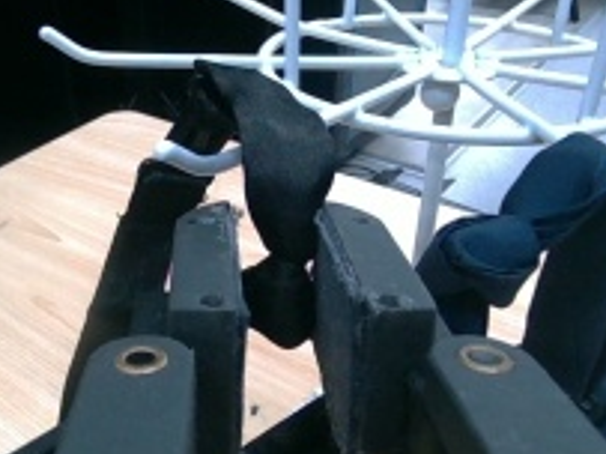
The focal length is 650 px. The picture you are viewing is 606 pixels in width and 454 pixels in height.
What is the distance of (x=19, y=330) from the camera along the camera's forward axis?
37.0 centimetres

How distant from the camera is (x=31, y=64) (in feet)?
4.082

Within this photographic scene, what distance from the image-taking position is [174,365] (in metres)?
0.069

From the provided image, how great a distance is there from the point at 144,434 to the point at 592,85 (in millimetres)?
126

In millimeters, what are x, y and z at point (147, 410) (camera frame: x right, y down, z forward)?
(-15, 18, 62)

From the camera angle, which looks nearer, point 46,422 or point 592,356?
point 592,356

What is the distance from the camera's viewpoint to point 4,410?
32.0cm

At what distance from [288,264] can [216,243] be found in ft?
0.040

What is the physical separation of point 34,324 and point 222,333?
338 millimetres

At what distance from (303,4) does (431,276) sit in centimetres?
135.3

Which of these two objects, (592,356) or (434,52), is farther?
(434,52)

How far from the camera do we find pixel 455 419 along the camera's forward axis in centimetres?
6.7

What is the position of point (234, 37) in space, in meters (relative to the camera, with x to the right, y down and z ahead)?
(-0.154, -0.417, 1.419)

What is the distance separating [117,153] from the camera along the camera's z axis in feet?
1.815

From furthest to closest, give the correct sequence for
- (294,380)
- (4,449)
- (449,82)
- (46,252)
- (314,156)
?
(46,252) → (294,380) → (4,449) → (449,82) → (314,156)

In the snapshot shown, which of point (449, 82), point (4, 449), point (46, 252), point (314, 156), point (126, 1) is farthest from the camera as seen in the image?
point (126, 1)

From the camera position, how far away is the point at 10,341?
0.362 m

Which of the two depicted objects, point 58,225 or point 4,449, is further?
point 58,225

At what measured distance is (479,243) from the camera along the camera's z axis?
0.392 feet

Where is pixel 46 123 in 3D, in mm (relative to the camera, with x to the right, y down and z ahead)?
(-549, -220, 1327)

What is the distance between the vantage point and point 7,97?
1211 mm

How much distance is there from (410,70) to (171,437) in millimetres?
140

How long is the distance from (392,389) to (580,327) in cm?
8.9
